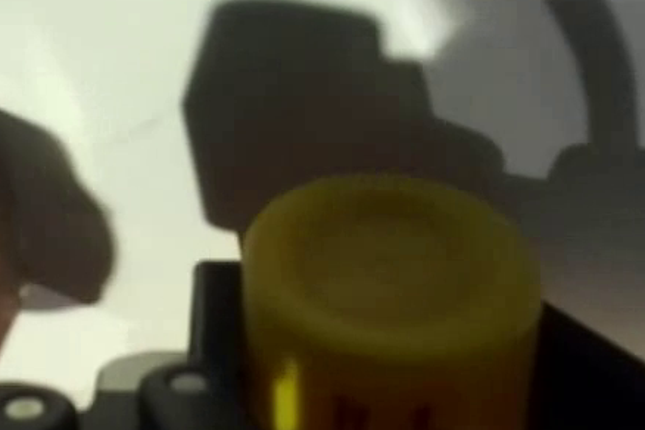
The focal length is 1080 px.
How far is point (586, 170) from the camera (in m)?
0.157
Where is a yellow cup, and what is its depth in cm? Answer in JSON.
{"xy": [401, 276], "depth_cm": 14.2}
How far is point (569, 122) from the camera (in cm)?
15.2
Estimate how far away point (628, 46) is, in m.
0.142
